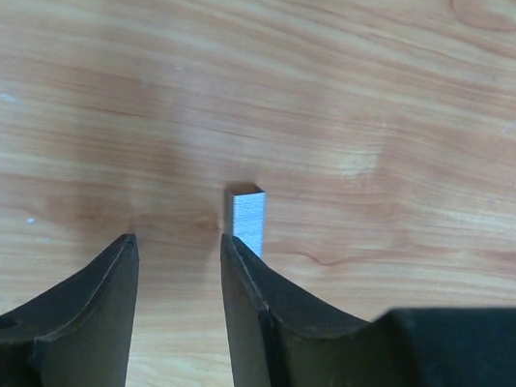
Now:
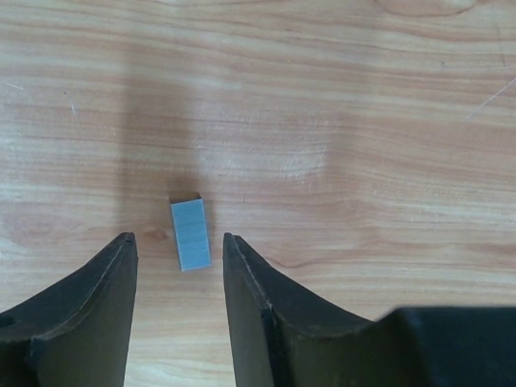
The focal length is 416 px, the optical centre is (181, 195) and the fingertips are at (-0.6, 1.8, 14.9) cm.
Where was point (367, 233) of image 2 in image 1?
[399, 235]
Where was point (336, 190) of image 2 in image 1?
[380, 191]
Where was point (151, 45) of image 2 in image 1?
[237, 23]
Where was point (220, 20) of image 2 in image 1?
[309, 6]
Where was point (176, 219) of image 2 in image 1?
[237, 211]
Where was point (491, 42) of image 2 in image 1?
out of view
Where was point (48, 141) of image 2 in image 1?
[112, 116]
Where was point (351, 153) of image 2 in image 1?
[400, 156]
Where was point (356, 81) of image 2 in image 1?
[418, 86]
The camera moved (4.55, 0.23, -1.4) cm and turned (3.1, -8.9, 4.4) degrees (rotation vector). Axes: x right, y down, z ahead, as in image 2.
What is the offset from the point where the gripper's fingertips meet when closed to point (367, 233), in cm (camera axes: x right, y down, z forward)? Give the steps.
Same point in image 1: (399, 235)
Lens distortion: small
Corrected for the turn = (399, 235) rotated by (-3.1, 8.9, -4.4) degrees = (495, 242)
Disparity in x = 495 − 367 = 128 px
Pixels from centre = 495 − 181 = 314 px
Depth = (focal length × move right − pixels from centre × move ahead) ÷ disparity = (416 × 4.55 − 314 × (-1.4)) ÷ 128 = (1892.8 − (-439.6)) ÷ 128 = 2332.4 ÷ 128 = 18.2 cm
Right of the camera = (x − centre x) × depth ÷ focal length = (367 − 181) × 18.2 ÷ 416 = 8.1 cm
Down from the camera = (y − centre y) × depth ÷ focal length = (233 − 195) × 18.2 ÷ 416 = 1.7 cm
From the fingertips = (right, down, depth) − fingertips = (8.1, 1.7, 18.2) − (-0.6, 1.8, 14.9) = (8.7, -0.1, 3.3) cm
Between the fingers? no
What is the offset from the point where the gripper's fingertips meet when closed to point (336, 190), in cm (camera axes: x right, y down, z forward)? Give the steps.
Same point in image 1: (380, 191)
Lens distortion: small
Corrected for the turn = (380, 191) rotated by (-3.1, 8.9, -4.4) degrees = (466, 195)
Disparity in x = 466 − 336 = 130 px
Pixels from centre = 466 − 181 = 285 px
Depth = (focal length × move right − pixels from centre × move ahead) ÷ disparity = (416 × 4.55 − 285 × (-1.4)) ÷ 130 = (1892.8 − (-399)) ÷ 130 = 2291.8 ÷ 130 = 17.6 cm
Right of the camera = (x − centre x) × depth ÷ focal length = (336 − 181) × 17.6 ÷ 416 = 6.6 cm
Down from the camera = (y − centre y) × depth ÷ focal length = (190 − 195) × 17.6 ÷ 416 = -0.2 cm
From the fingertips = (right, down, depth) − fingertips = (6.6, -0.2, 17.6) − (-0.6, 1.8, 14.9) = (7.2, -2.0, 2.7) cm
Between the fingers? no
